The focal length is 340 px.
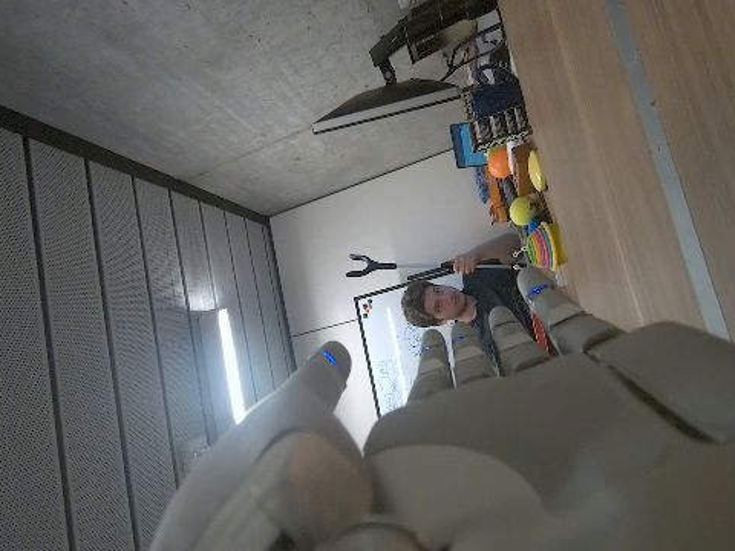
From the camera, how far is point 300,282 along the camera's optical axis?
2572mm

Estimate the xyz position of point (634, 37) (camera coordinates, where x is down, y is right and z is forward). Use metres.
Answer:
(-0.135, 0.166, 0.208)

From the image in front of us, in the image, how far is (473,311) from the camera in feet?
4.686

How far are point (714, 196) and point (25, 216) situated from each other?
1758 millimetres

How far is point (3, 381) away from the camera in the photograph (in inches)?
42.78

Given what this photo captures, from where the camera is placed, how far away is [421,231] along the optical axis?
235.1 centimetres

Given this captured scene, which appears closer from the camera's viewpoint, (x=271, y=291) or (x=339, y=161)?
(x=339, y=161)

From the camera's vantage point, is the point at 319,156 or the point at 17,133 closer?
the point at 17,133

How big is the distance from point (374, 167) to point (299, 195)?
574 millimetres

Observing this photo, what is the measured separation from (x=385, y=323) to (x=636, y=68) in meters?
1.895

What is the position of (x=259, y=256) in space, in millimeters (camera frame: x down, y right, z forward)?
(-120, -763, 2474)

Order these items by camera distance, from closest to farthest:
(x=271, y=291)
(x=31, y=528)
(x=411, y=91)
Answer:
(x=411, y=91) → (x=31, y=528) → (x=271, y=291)

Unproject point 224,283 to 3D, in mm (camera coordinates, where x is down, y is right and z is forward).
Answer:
(51, -852, 2085)

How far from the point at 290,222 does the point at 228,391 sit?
1283 millimetres

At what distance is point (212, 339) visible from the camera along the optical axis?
1.837 metres

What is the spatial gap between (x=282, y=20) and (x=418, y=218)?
140.5 cm

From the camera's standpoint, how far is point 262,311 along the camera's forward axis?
92.35 inches

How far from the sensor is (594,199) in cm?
32.2

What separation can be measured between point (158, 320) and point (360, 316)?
105.2 cm

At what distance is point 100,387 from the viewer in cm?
132.8

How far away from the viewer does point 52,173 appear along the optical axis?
138.1 centimetres

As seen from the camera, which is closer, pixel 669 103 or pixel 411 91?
pixel 669 103

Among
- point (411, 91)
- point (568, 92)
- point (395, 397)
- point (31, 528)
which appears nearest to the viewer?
point (568, 92)
